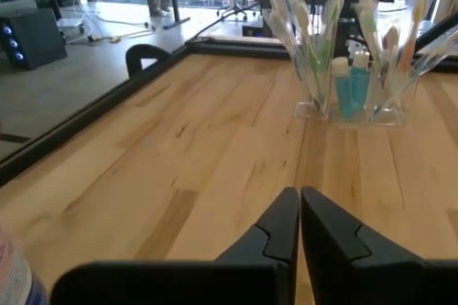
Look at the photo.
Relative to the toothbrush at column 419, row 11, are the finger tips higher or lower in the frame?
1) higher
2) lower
2
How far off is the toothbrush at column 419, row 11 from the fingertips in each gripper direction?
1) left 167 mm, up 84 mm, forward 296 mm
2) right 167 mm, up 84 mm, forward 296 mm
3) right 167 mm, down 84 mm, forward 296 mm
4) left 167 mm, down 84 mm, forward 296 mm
2
